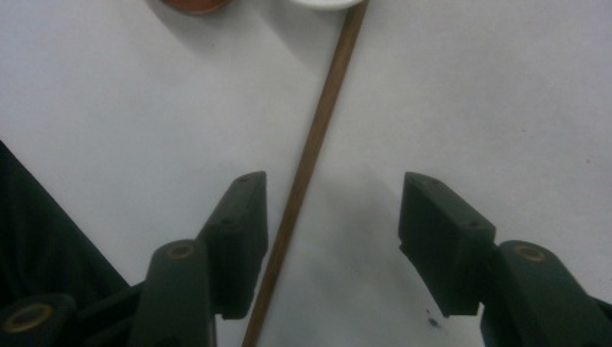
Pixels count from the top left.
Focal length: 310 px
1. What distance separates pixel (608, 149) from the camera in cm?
around 12 centimeters
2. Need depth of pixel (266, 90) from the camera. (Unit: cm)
around 12 centimeters
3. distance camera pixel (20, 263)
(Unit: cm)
around 16 centimeters
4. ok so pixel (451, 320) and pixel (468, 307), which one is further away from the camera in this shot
pixel (451, 320)
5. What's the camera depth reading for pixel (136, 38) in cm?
around 12 centimeters
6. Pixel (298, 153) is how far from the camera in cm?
around 12 centimeters
